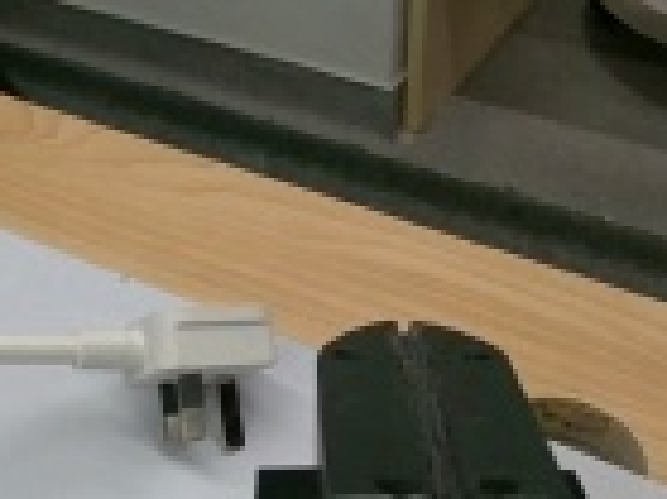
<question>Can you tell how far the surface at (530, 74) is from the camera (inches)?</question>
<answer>Maybe 69.4 in.</answer>
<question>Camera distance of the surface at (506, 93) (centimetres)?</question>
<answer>About 171.5 cm.</answer>
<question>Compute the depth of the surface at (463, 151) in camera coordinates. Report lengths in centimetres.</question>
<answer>It's roughly 158.0 cm from the lens.</answer>
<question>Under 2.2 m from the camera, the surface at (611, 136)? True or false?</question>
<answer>True.</answer>
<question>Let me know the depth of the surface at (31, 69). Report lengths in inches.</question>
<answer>I'd say 69.7 in.</answer>
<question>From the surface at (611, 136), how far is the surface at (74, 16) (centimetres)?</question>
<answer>Close to 89.5 cm.</answer>
